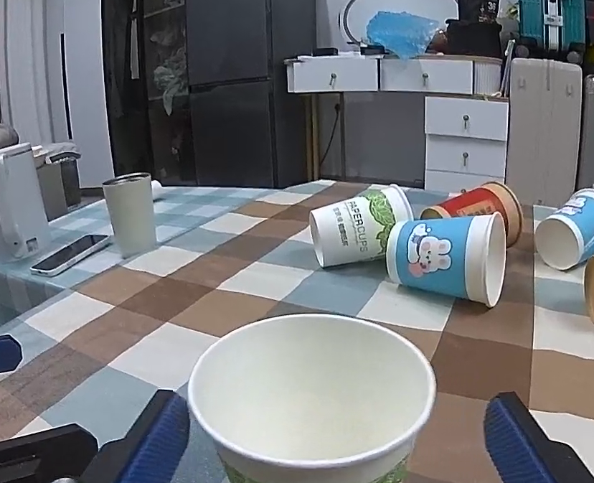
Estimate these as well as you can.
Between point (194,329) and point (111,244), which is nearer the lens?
Point (194,329)
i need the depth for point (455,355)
281 mm
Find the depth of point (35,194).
898 mm
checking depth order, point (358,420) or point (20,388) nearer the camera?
Point (358,420)
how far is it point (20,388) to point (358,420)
260 mm
